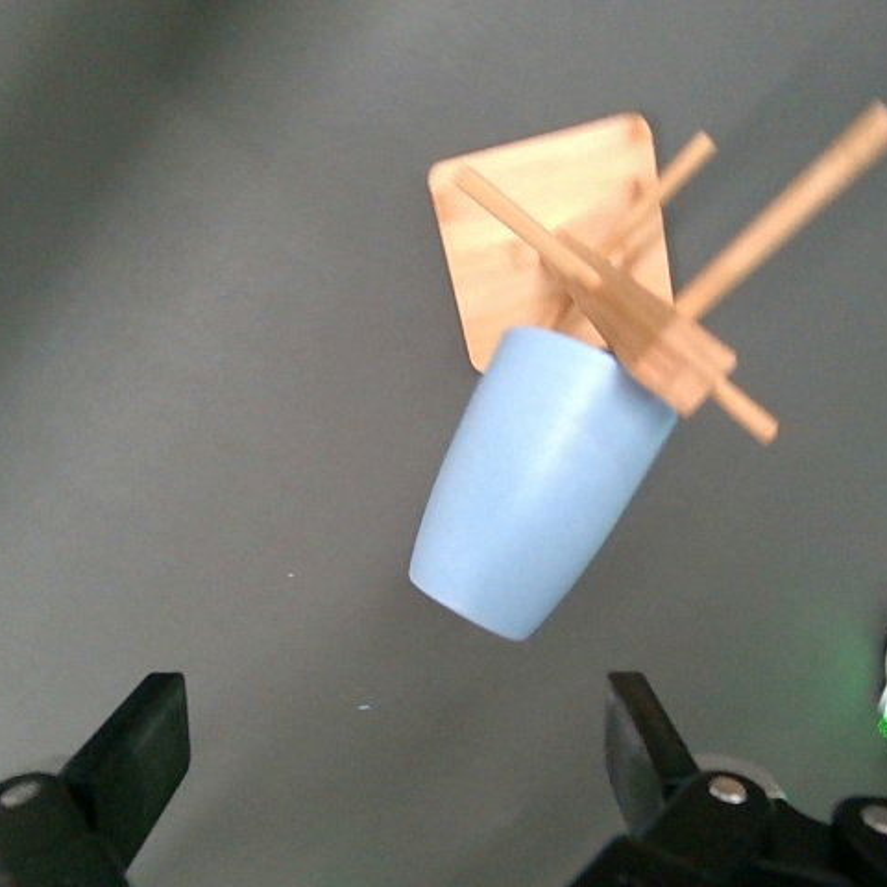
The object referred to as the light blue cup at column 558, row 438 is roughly 10.8 cm long.
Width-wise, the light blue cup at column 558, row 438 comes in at 6.9 cm.
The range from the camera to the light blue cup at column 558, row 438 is 25.2 cm.
